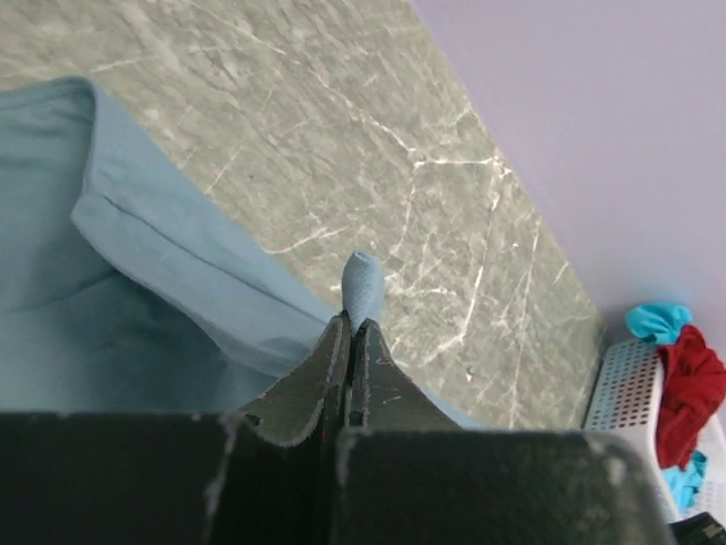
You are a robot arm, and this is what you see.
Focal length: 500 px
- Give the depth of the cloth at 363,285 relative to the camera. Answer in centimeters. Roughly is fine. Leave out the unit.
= 16
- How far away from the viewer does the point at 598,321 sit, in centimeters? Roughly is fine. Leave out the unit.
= 77
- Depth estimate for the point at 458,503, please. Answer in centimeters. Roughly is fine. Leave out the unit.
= 3
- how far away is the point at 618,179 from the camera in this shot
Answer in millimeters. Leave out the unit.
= 601
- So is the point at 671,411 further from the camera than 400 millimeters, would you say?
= Yep
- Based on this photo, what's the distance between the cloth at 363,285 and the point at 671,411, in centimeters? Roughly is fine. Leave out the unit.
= 66
